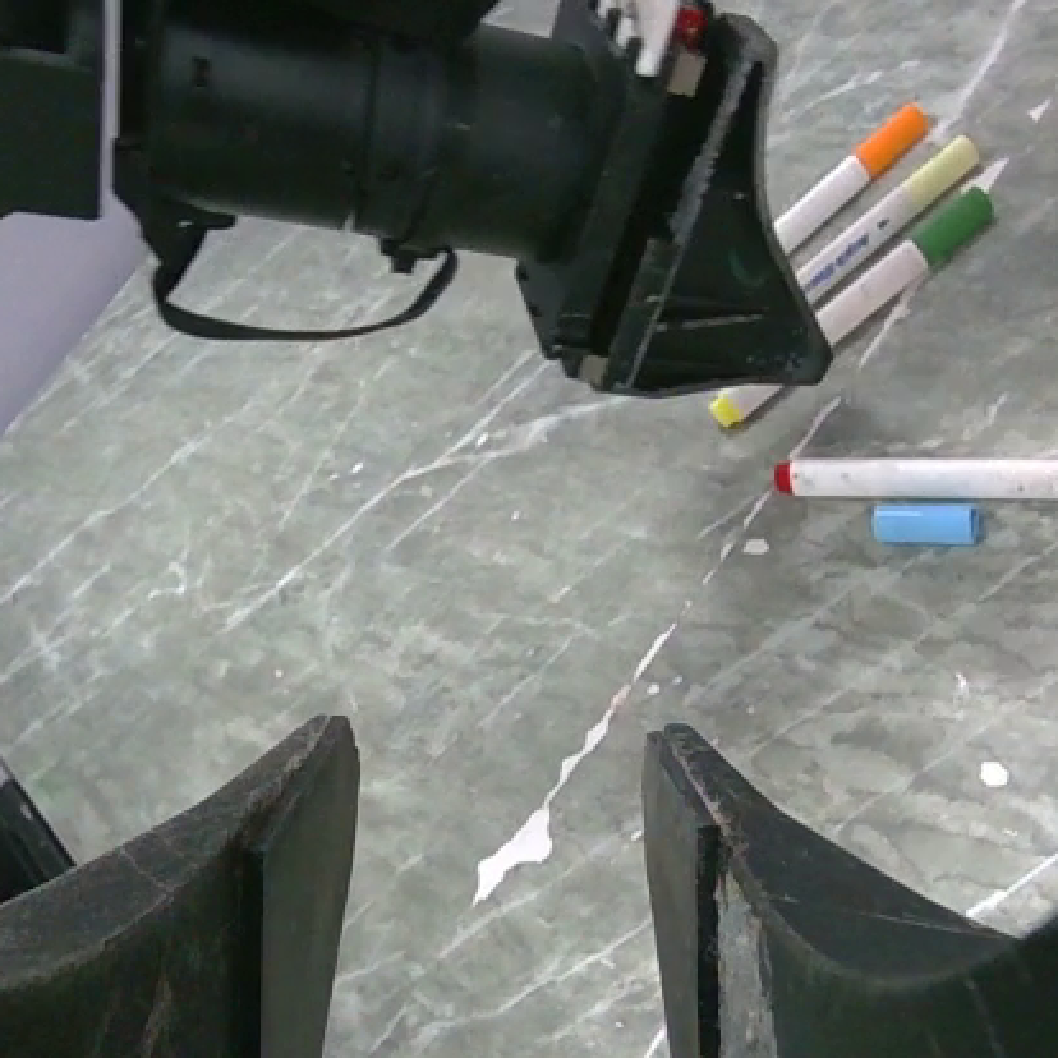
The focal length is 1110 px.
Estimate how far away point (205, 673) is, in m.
0.490
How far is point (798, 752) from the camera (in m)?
0.336
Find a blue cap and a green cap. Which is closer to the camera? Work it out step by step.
Blue cap: at (903, 522), depth ≈ 34.7 cm
Green cap: at (964, 215), depth ≈ 39.2 cm
Depths: 34.7 < 39.2
Closer: blue cap
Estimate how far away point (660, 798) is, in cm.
13.1
